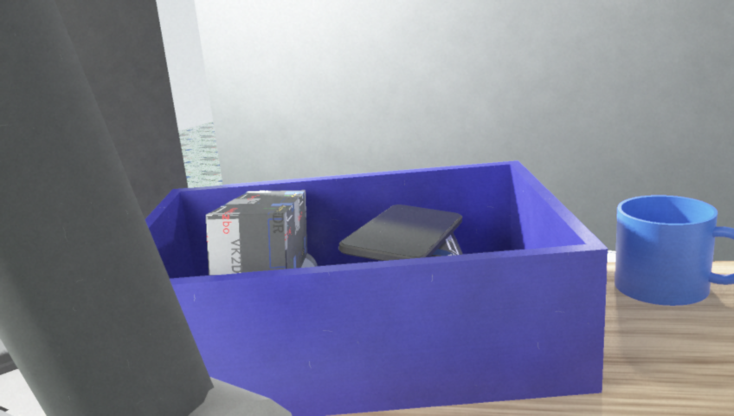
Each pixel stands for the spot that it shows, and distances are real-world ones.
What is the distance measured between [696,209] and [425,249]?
1.001 feet

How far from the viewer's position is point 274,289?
466 mm

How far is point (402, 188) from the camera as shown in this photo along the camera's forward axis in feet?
2.31

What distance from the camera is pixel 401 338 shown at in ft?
1.58

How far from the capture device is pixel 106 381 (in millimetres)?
232

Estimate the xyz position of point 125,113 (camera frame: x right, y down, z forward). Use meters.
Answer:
(-0.259, -0.101, 0.697)

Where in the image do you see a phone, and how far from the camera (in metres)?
(402, 234), 0.582 metres

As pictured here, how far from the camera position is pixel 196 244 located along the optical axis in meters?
0.72

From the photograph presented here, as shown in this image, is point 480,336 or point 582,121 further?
point 582,121

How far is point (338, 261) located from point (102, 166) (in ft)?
1.71

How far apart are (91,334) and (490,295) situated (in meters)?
0.31

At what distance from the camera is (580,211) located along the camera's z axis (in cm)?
108.2

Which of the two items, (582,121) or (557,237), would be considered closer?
(557,237)

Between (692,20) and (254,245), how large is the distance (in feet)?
2.44

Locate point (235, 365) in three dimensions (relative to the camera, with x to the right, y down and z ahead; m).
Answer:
(-0.098, 0.118, 0.485)

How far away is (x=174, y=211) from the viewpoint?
0.67 m

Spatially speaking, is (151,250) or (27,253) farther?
(151,250)

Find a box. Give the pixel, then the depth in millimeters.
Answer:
(258, 233), 504 millimeters

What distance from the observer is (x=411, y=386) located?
49.4 cm
